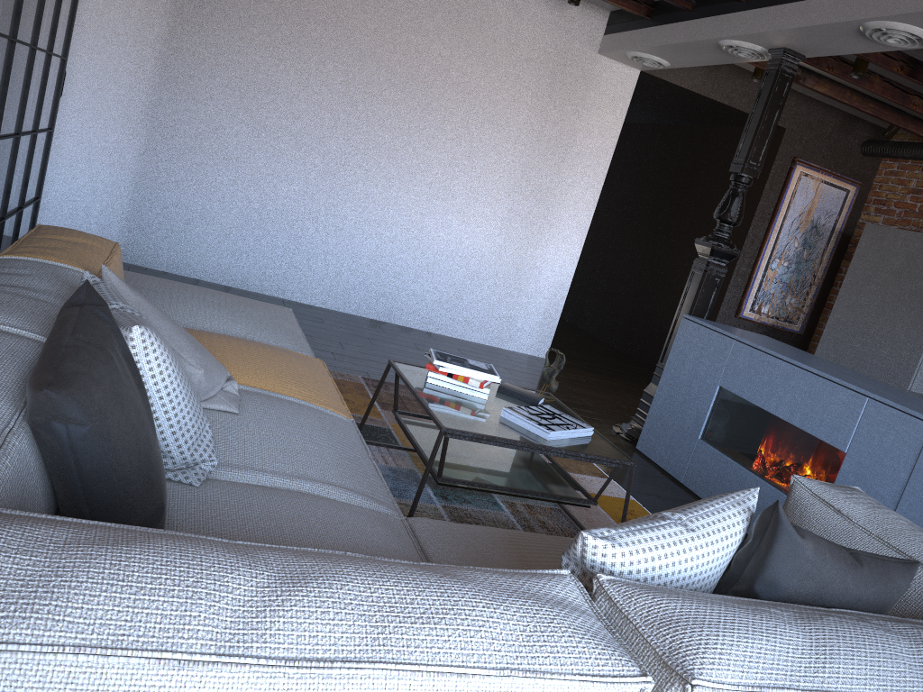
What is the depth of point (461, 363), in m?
3.151
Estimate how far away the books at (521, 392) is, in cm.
329.6
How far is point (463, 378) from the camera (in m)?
3.133
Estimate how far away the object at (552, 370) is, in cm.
338.0
